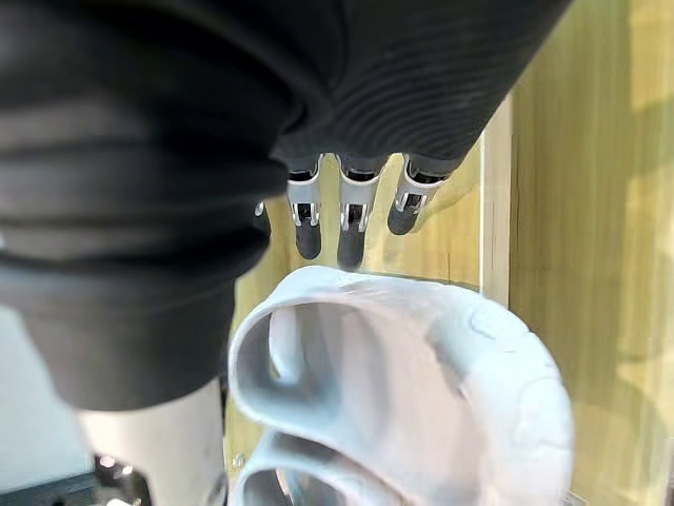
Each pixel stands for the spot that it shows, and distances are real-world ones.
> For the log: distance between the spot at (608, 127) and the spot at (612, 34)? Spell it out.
Five centimetres
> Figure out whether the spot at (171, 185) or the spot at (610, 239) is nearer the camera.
The spot at (171, 185)
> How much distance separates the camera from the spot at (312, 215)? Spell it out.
Thirteen centimetres
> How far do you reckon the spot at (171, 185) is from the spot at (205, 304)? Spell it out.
Two centimetres
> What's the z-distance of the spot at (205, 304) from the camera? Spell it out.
Five centimetres
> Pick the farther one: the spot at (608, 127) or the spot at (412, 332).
The spot at (608, 127)
